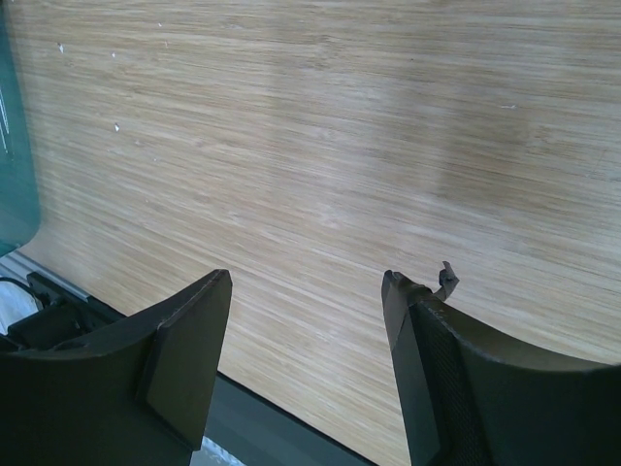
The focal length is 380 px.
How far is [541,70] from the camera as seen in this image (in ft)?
0.472

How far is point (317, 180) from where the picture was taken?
217 millimetres

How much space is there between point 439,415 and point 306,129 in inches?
6.30

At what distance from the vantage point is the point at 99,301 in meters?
0.441

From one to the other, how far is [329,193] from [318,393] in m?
0.163

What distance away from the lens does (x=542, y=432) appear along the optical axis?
0.053 metres

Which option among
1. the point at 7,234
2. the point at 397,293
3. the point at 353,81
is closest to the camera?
the point at 397,293

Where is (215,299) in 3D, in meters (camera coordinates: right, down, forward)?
(-0.032, 0.022, 0.127)

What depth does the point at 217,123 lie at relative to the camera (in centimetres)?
24.0

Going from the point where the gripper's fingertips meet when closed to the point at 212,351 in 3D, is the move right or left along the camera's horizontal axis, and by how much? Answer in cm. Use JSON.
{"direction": "left", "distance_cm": 3.0}

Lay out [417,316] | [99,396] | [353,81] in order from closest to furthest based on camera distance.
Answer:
[99,396], [417,316], [353,81]

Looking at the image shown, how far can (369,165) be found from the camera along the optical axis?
7.75 inches

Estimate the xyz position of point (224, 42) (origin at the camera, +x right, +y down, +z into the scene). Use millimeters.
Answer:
(-50, -108, 214)

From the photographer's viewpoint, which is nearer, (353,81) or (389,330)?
(389,330)

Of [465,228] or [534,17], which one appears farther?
[465,228]

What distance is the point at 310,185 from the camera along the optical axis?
22.1 centimetres

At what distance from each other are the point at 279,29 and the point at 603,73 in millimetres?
142

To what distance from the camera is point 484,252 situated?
0.182 m

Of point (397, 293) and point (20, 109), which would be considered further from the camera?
point (20, 109)

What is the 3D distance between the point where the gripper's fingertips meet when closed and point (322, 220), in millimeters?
81

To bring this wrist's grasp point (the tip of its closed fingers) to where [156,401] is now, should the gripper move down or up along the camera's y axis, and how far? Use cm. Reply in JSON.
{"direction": "down", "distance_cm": 1.8}

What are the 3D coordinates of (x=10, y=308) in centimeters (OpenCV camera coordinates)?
(-50.3, 12.6, 62.6)

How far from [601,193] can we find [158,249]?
0.310 m

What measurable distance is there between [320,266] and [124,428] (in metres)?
0.177

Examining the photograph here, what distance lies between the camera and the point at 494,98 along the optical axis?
0.510ft

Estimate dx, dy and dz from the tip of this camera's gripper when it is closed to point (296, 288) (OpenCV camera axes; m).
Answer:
(-0.008, 0.020, 0.110)

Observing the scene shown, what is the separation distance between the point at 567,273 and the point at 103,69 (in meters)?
0.322
